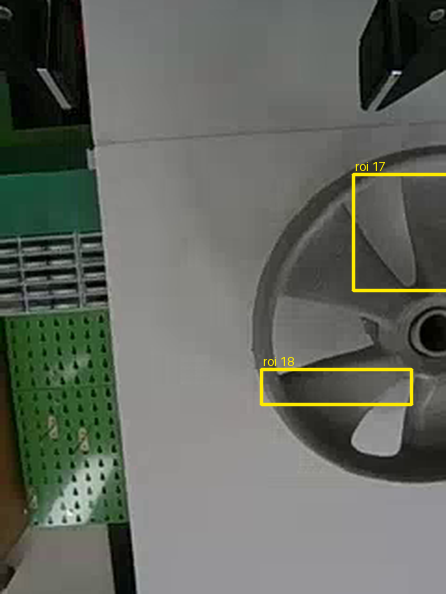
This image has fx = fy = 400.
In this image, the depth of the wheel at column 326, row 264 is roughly thirteen inches.
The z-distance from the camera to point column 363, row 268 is thirteen inches.
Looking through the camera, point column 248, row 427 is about seventeen inches away.
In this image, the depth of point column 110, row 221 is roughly seventeen inches.
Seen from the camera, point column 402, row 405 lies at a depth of seventeen inches.
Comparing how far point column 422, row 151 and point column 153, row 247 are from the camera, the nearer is point column 422, row 151.
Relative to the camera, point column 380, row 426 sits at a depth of seventeen inches.
